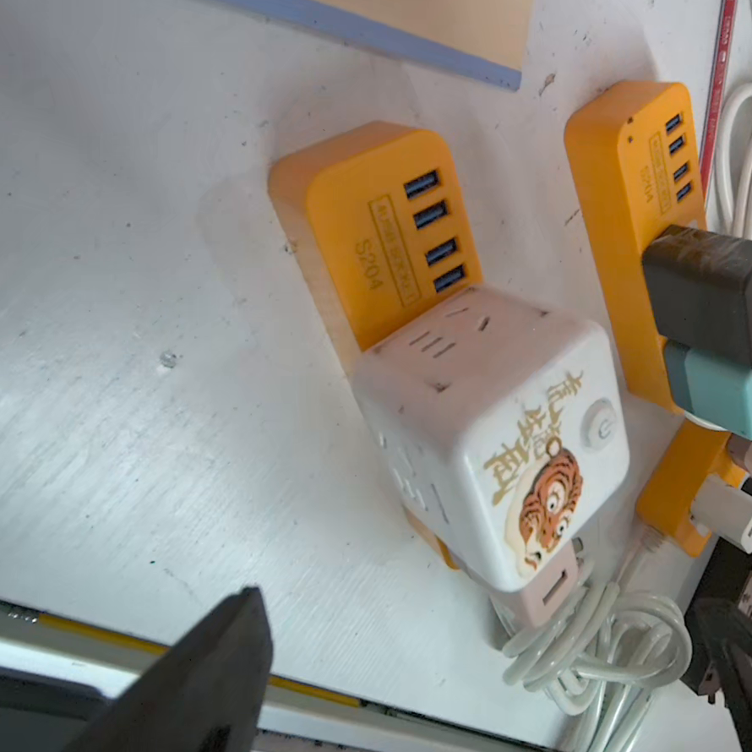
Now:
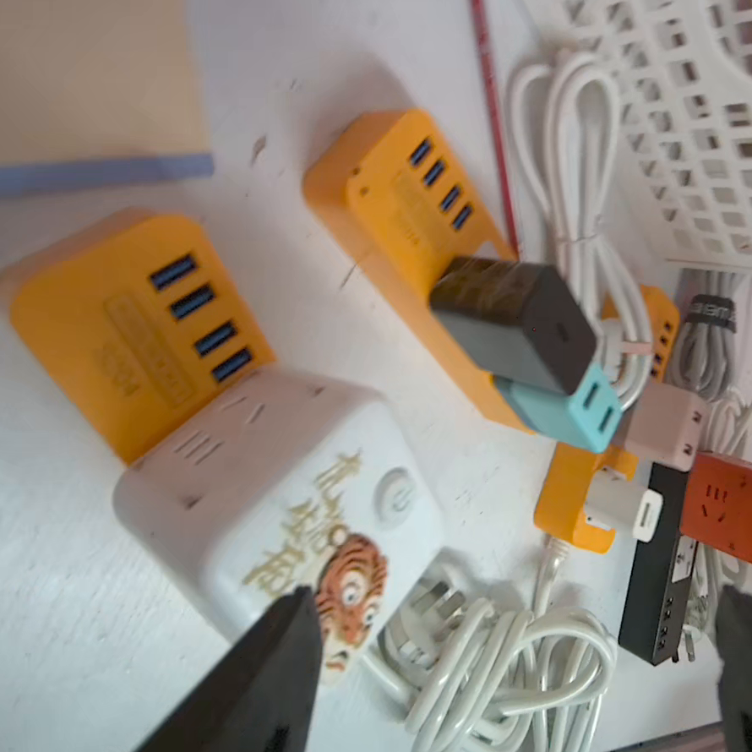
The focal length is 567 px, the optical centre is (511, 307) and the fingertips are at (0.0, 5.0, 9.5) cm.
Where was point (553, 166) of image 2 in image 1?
[750, 177]
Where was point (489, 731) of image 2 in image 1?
[570, 681]
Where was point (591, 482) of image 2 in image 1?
[703, 482]
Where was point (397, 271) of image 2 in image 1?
[629, 220]
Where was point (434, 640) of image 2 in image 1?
[556, 579]
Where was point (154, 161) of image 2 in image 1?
[486, 65]
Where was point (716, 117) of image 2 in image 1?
out of view
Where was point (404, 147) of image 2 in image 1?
[666, 113]
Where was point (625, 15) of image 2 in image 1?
out of view
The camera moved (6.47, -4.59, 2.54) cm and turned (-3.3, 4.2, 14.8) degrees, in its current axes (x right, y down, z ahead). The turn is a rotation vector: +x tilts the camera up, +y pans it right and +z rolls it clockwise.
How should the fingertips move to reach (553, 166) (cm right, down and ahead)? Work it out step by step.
Same point in image 1: (750, 177)
Lens distortion: small
Corrected for the turn = (750, 177) rotated by (3.3, -4.2, -14.8) degrees = (662, 95)
Parallax in x = 662 − 553 = 109 px
Pixels from centre = 662 − 511 = 151 px
Depth = (focal length × move right − pixels from centre × move ahead) / parallax = (567 × 6.47 − 151 × 2.54) / 109 = (3668.49 − 383.54) / 109 = 3284.95 / 109 = 30.1 cm
Right of the camera ≈ 2.2 cm
Down from the camera ≈ -7.0 cm
From the fingertips = (right, down, depth) − fingertips = (2.2, -7.0, 30.1) − (0.0, 5.0, 9.5) = (2.2, -12.0, 20.6) cm
Between the fingers? no
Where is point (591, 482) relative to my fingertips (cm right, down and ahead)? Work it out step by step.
Same point in image 1: (703, 482)
Lens distortion: small
Corrected for the turn = (703, 482) rotated by (3.3, -4.2, -14.8) degrees = (688, 396)
Parallax in x = 688 − 591 = 97 px
Pixels from centre = 688 − 511 = 177 px
Depth = (focal length × move right − pixels from centre × move ahead) / parallax = (567 × 6.47 − 177 × 2.54) / 97 = (3668.49 − 449.58) / 97 = 3218.91 / 97 = 33.2 cm
Right of the camera ≈ 4.6 cm
Down from the camera ≈ 9.6 cm
From the fingertips = (right, down, depth) − fingertips = (4.6, 9.6, 33.2) − (0.0, 5.0, 9.5) = (4.6, 4.6, 23.7) cm
Between the fingers? no
